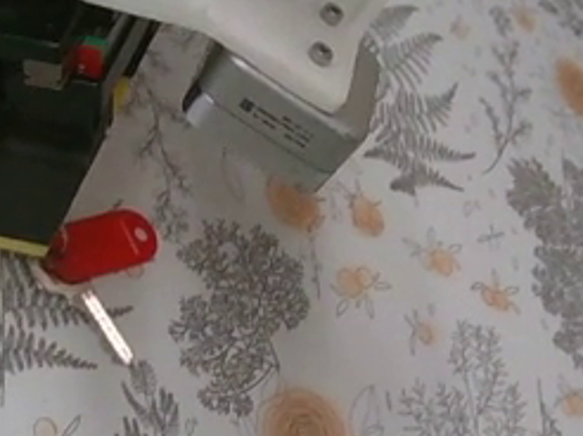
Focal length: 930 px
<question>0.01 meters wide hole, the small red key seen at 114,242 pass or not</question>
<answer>no</answer>
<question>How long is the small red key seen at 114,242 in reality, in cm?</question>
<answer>Approximately 4.1 centimeters.</answer>
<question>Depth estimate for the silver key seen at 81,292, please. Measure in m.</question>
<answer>Its depth is about 0.326 meters.</answer>
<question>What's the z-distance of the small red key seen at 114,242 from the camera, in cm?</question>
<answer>31.9 centimeters.</answer>
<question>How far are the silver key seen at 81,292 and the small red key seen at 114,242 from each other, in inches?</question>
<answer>It's about 0.9 inches.</answer>
